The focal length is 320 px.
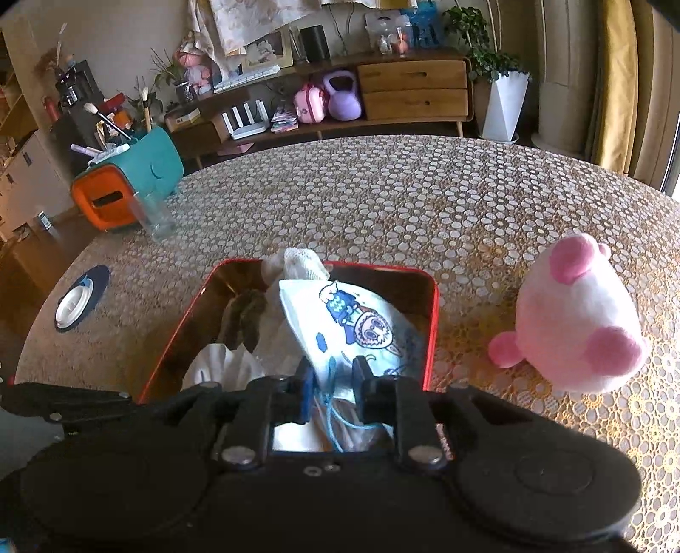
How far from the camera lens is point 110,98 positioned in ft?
5.306

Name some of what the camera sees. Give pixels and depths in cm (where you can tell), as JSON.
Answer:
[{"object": "clear drinking glass", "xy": [148, 218]}, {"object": "lace cloth", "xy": [383, 200]}, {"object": "white face mask", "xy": [353, 323], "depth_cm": 16.0}, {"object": "dark coaster", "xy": [99, 279], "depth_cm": 41.3}]

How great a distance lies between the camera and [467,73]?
3.516 ft

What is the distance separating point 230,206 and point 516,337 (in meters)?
0.409

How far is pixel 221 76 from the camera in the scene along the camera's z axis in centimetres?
144.3

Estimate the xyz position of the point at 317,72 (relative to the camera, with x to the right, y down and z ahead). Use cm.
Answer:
(-8.3, -108.5, 130.2)

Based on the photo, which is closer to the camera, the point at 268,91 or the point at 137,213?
the point at 137,213

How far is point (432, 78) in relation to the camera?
3.704 ft

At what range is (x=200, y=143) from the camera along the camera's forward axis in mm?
1607

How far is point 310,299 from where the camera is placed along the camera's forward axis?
0.160 m

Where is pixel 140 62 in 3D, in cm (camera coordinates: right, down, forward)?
(-130.7, -153.9, 140.6)

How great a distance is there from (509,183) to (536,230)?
9.6 centimetres

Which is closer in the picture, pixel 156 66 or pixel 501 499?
pixel 501 499

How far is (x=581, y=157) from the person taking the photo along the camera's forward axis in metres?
1.065

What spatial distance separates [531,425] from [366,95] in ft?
5.031

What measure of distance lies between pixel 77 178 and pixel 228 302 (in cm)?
45.1

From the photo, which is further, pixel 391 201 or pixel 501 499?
pixel 391 201

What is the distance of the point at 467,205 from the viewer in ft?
1.102
